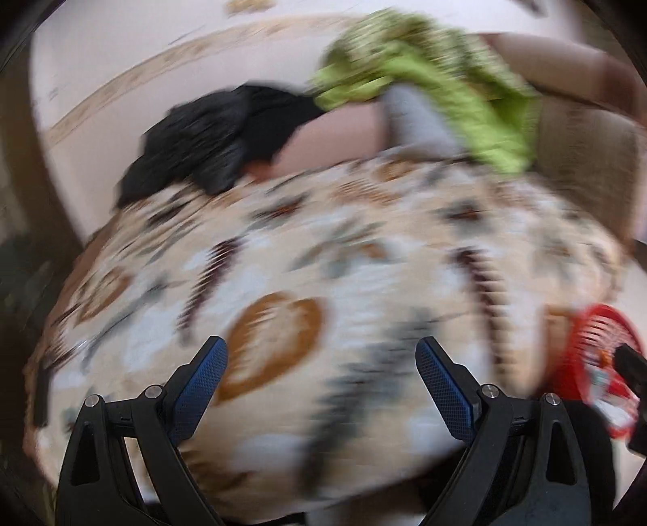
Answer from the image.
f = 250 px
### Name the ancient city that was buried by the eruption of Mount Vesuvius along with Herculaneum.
Pompeii

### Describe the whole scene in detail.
A bed or sofa covered with a beige, leaf-patterned blanket fills most of the view, with a dark bundled garment, cushions and a bright green cloth piled at the back. A red basket holding some items sits on the right. Two black gripper fingers with blue pads reach in from the bottom.

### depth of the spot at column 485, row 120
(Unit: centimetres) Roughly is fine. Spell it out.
fifty-five centimetres

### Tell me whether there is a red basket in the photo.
Yes, there is a red basket on the right side.

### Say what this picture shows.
It shows a gripper in front of a bed or sofa spread with a patterned blanket, with cloth items and cushions along the back.

